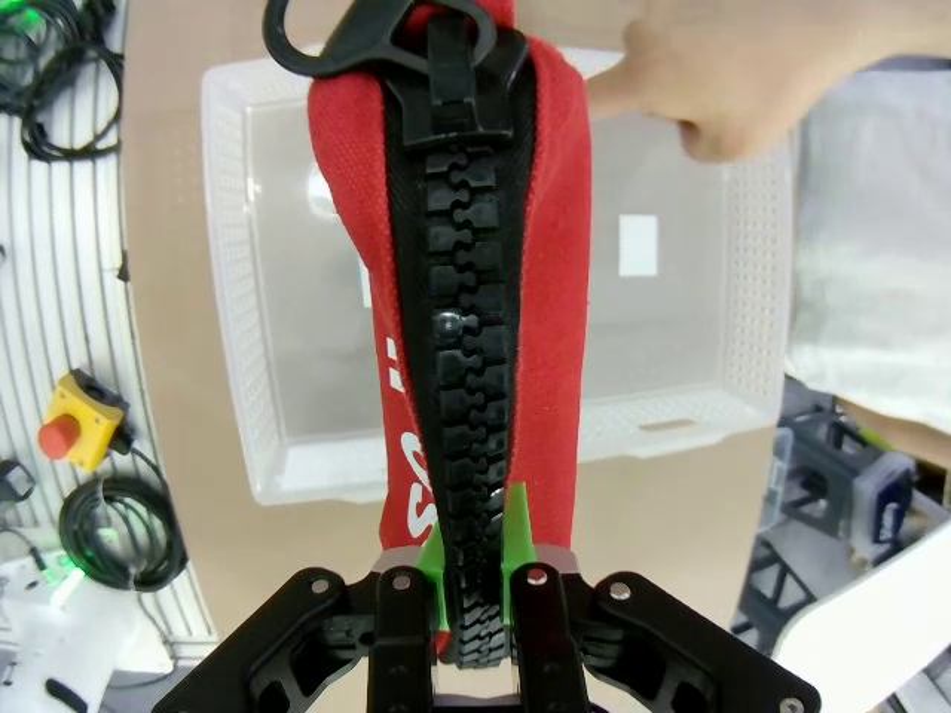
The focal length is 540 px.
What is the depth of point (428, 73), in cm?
8.7
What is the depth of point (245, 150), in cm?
34.4
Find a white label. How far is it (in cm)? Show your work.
Position in the image: (639, 230)
Opposite edges: (638, 216), (638, 277)
Size in the image = 277 - 216 = 61 px
True size ≈ 5.1 cm
Distance from the camera = focal length × true size / size in the image = 540 × 5.1 / 61 = 45.1 cm
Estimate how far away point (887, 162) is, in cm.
37.5
